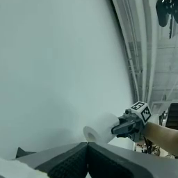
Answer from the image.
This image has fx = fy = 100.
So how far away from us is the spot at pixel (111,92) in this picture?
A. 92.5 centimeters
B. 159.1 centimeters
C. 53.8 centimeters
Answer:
A.
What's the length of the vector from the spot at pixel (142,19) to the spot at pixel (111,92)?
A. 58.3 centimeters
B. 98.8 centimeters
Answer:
B.
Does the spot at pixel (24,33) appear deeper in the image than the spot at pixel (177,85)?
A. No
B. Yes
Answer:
A.
